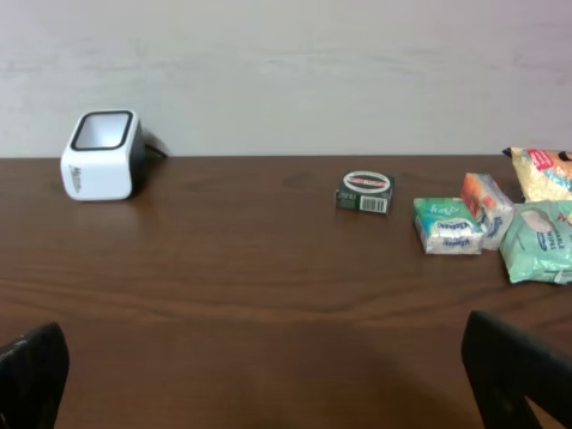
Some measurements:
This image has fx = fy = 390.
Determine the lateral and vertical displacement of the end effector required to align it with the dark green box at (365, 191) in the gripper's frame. right 124 mm and down 96 mm
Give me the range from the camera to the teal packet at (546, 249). about 345 mm
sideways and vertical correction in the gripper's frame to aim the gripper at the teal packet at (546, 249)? right 258 mm and down 103 mm
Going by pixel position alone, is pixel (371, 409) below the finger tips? yes
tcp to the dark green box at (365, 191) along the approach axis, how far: about 354 mm
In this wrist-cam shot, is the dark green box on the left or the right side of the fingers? right
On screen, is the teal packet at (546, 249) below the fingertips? no
